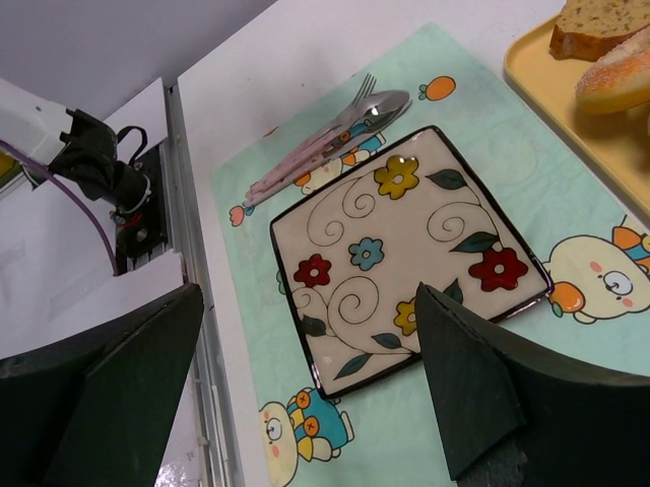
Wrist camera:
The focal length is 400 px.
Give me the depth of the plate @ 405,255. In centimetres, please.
Its depth is about 37.1 cm.
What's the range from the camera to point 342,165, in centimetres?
Roughly 46.2 cm from the viewpoint.
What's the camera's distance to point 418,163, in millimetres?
That's 403 mm.
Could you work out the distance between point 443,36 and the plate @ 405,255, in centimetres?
Estimated: 29.1 cm.
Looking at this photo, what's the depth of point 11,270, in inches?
The depth is 29.0 in.
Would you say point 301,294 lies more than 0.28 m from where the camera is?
Yes
